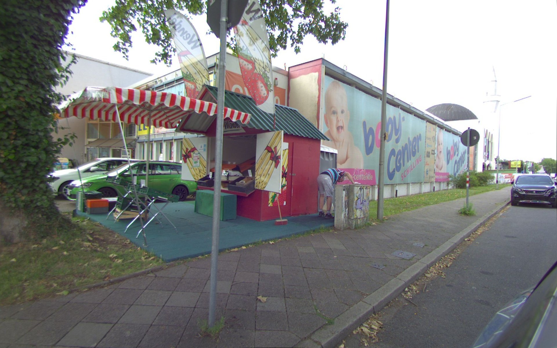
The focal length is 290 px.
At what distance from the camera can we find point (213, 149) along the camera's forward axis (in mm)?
8546

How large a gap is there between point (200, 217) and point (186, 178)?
7.37 feet

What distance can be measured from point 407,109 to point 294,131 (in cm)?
2153

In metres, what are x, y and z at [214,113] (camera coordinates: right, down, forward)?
(-1.07, -0.97, 5.11)

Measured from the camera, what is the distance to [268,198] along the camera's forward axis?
673 cm

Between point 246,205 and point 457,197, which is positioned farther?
point 457,197

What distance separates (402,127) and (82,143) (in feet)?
82.5

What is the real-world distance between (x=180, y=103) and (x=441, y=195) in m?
17.4

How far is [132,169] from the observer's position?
13.1 ft

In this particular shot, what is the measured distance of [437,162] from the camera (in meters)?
31.7

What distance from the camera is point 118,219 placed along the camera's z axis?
20.3 feet

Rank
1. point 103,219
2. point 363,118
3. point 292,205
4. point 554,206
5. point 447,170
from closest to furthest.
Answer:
point 103,219, point 292,205, point 554,206, point 363,118, point 447,170

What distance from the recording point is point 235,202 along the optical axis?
711cm

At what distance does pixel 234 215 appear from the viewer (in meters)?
6.62

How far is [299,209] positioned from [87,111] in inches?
219

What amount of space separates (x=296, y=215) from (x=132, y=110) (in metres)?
4.82

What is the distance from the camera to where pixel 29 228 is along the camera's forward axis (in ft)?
12.5

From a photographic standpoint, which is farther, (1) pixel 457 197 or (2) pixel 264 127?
(1) pixel 457 197

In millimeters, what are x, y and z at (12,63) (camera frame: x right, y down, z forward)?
(-2847, -1115, 3129)

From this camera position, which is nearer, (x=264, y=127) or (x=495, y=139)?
(x=264, y=127)

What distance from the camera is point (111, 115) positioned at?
275 inches

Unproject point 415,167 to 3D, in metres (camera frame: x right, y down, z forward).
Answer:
(13.01, -0.28, 26.60)

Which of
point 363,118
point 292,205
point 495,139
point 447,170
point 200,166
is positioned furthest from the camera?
point 495,139
